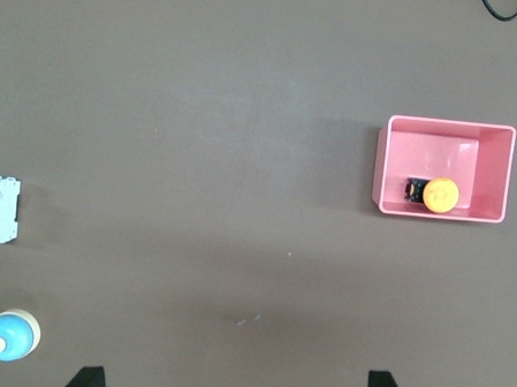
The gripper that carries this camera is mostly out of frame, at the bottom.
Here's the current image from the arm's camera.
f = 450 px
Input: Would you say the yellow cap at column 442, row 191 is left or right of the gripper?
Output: right
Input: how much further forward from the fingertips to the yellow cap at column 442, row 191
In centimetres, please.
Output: 33.0
